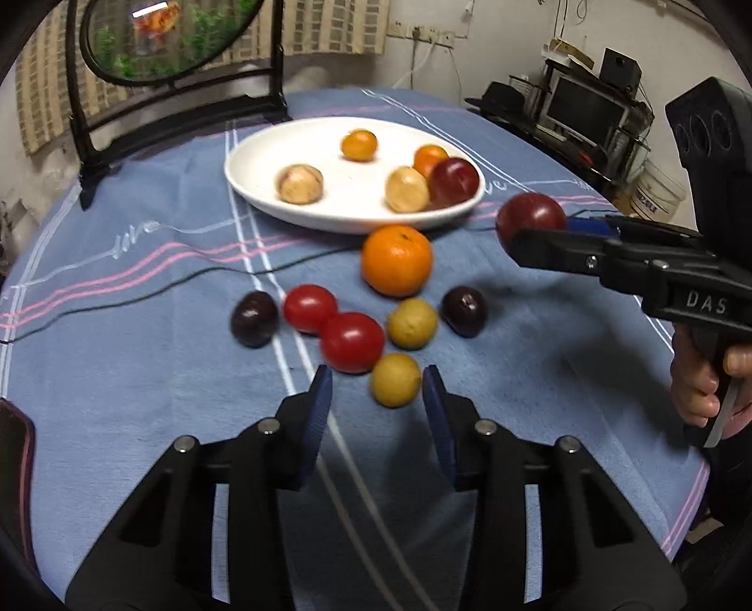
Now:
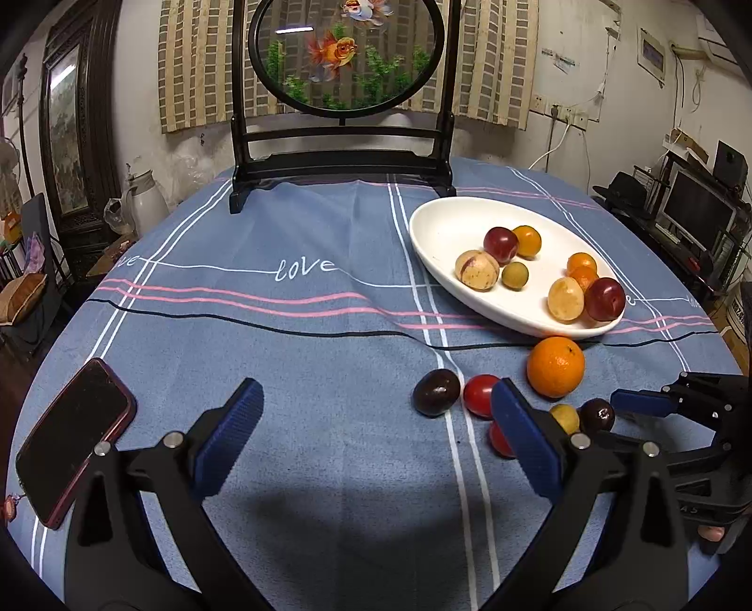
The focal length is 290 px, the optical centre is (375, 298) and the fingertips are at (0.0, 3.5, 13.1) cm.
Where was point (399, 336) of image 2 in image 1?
[215, 271]
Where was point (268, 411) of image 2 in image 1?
[115, 386]
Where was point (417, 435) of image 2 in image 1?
[245, 370]
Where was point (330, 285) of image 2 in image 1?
[154, 244]
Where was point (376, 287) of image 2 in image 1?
[200, 232]
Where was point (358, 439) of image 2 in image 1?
[189, 389]
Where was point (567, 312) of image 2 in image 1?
[410, 203]
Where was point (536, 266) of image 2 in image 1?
[376, 168]
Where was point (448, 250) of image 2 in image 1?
[269, 174]
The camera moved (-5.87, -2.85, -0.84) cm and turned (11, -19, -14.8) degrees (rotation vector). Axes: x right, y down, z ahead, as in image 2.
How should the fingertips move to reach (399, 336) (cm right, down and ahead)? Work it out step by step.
Same point in image 1: (215, 271)
Lens distortion: too large to triangulate
Depth by eye: about 20.4 cm
Right of the camera = (x - centre x) * depth / focal length = (399 - 375) * 20.4 / 290 = 1.7 cm
Down from the camera = (y - centre y) * depth / focal length = (336 - 298) * 20.4 / 290 = 2.7 cm
From the fingertips = (right, down, depth) - fingertips = (1.7, 2.7, 20.4) - (0.0, 3.5, 13.1) = (1.7, -0.8, 7.3) cm
Between the fingers? no
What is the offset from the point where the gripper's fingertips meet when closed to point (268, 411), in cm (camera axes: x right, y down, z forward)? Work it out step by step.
Same point in image 1: (115, 386)
Lens distortion: too large to triangulate
Depth by eye: about 16.2 cm
Right of the camera: about -6.7 cm
Down from the camera: about 7.1 cm
From the fingertips = (right, down, depth) - fingertips = (-6.7, 7.1, 16.2) - (0.0, 3.5, 13.1) = (-6.7, 3.6, 3.1) cm
Between the fingers? no
